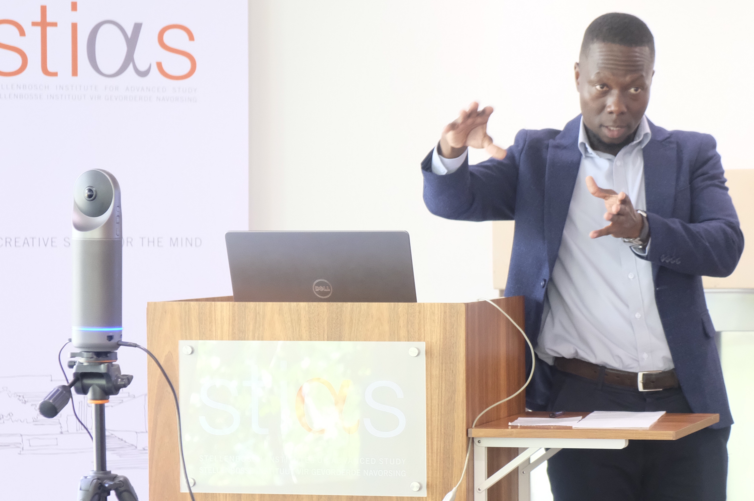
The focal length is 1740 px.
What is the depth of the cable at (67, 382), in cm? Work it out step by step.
Opposite edges: (69, 338), (92, 441)
Physical size ~ 15.7 cm
Size in the image = sqrt((92 - 69)**2 + (441 - 338)**2) = 106 px
Depth = focal length * physical size / size in the image = 1740 * 15.7 / 106 = 257.7 cm
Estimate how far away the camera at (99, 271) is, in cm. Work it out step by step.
Opposite edges: (97, 169), (96, 351)
Physical size ~ 26.9 cm
Size in the image = sqrt((97 - 96)**2 + (351 - 169)**2) = 182 px
Depth = focal length * physical size / size in the image = 1740 * 26.9 / 182 = 257.2 cm
